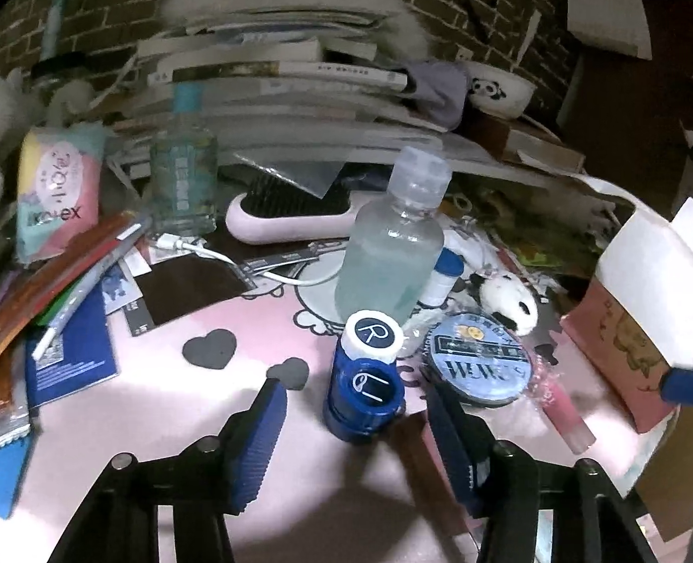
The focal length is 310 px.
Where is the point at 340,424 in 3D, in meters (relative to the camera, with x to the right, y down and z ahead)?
(-0.003, 0.060, 0.120)

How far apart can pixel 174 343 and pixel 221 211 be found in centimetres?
12.4

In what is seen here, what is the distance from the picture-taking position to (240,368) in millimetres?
141

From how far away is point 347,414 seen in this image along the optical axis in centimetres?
11.6

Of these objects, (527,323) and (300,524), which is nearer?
(300,524)

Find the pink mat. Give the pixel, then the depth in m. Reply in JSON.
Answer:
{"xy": [152, 417], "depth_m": 0.107}

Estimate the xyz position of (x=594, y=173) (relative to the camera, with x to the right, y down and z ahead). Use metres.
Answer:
(0.597, -0.282, 0.540)

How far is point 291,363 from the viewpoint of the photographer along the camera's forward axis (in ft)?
0.50

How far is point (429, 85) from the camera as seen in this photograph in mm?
281

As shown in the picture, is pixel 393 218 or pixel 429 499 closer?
pixel 429 499

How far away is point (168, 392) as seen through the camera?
4.68 inches

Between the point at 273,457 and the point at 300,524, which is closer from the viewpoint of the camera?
the point at 300,524

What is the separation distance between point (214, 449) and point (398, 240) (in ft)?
0.37

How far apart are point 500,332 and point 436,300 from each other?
5.2cm

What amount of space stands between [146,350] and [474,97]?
0.41m

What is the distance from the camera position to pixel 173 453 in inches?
3.87

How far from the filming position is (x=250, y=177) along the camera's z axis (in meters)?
0.21

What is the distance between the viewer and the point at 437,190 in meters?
0.14
